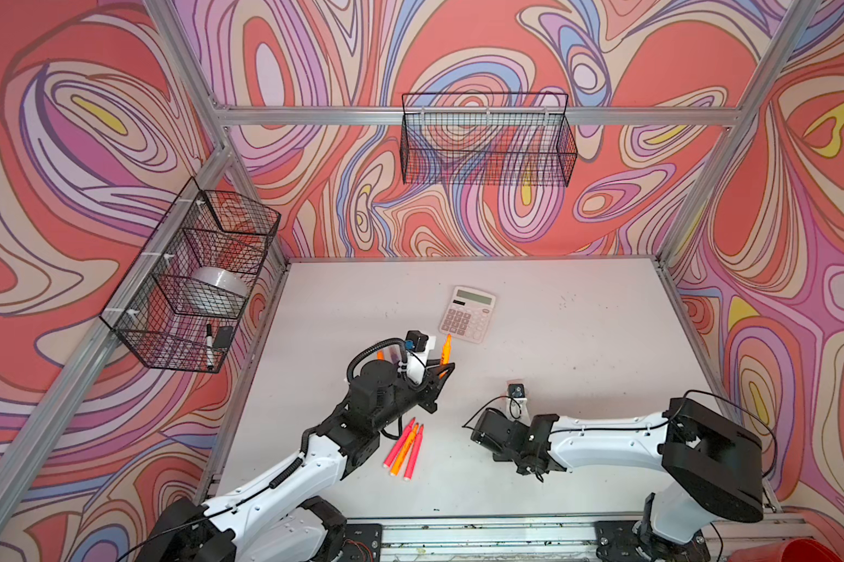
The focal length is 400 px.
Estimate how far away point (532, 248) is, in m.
1.26
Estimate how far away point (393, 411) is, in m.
0.67
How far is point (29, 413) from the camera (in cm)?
51.7
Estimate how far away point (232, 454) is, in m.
0.86
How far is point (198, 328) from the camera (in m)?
0.76
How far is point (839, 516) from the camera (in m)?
0.70
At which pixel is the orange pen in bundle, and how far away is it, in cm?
(410, 437), 86.9 cm
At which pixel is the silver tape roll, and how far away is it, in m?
(212, 291), 0.709 m
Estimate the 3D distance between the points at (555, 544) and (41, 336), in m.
0.88
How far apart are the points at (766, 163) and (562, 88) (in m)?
0.48
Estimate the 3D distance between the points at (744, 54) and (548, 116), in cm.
42.3
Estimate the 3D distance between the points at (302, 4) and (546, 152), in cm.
62.7
